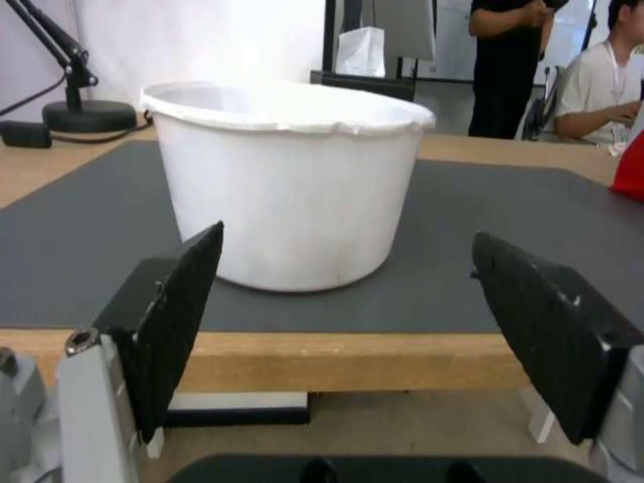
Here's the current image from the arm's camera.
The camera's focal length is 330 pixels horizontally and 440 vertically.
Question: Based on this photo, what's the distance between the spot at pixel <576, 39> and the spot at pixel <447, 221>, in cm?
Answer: The spot at pixel <447, 221> lies at a distance from the spot at pixel <576, 39> of about 343.1 cm.

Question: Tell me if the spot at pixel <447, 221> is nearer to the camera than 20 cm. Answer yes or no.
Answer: no

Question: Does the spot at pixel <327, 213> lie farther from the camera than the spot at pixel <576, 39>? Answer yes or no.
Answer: no

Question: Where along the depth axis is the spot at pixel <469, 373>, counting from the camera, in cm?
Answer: From where the picture was taken, the spot at pixel <469, 373> is about 21.2 cm away.

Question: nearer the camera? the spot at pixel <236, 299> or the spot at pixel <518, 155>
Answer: In the comparison between the spot at pixel <236, 299> and the spot at pixel <518, 155>, the closer to the camera is the spot at pixel <236, 299>.

